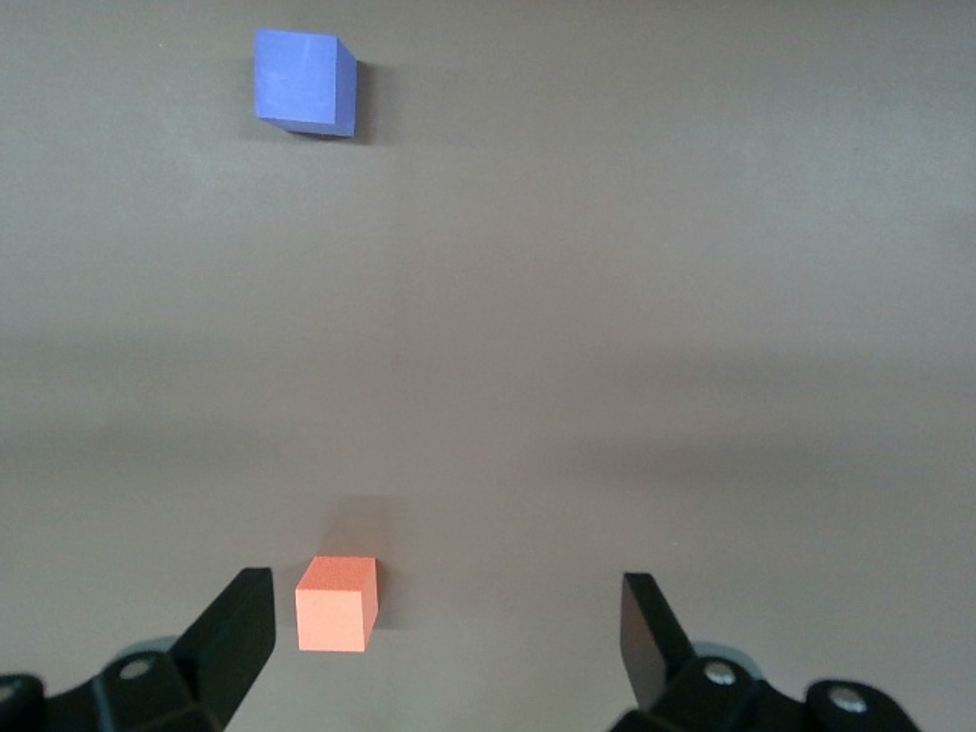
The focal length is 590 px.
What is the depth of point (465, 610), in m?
0.592
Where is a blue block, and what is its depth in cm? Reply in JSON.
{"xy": [302, 69], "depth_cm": 42.5}
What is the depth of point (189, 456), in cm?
55.7
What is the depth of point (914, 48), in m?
0.472
